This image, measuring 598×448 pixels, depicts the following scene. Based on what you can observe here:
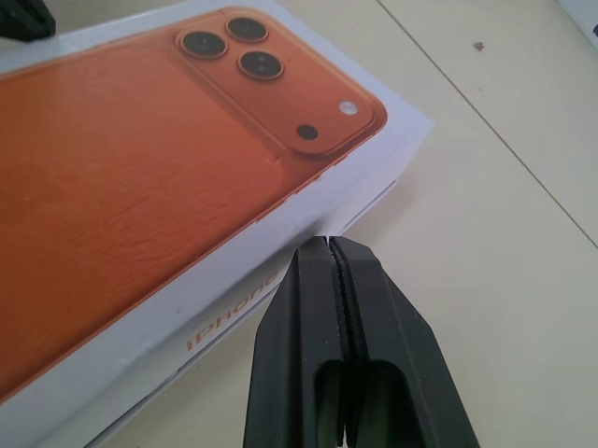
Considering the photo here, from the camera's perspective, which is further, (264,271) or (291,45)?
(291,45)

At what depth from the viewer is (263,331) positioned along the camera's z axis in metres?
0.068

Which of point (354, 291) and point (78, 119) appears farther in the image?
point (78, 119)

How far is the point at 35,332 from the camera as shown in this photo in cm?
7.2

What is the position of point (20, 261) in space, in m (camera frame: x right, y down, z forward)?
(-0.059, 0.008, 0.078)

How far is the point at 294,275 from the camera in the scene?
8.2 centimetres

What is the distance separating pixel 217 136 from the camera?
104 mm

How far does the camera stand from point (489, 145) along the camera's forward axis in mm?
216

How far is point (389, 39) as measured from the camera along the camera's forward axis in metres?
0.226

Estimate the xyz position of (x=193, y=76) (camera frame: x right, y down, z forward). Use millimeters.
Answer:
(-31, -46, 115)

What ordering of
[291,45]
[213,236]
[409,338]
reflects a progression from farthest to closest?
[291,45] > [213,236] > [409,338]

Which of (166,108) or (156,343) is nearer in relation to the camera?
(156,343)

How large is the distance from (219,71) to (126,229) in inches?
2.40

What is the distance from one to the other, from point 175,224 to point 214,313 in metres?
0.023

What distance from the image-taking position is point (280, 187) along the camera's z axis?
0.325 feet

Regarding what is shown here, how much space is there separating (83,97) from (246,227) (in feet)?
0.199

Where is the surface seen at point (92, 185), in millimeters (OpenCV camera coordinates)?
(-50, -10, 90)

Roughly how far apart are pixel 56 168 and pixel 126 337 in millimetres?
47

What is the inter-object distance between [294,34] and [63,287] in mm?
112

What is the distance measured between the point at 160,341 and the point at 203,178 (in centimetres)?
4.2

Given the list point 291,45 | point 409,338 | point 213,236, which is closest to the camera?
point 409,338

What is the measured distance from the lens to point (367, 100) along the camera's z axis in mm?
124

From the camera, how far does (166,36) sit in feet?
0.393
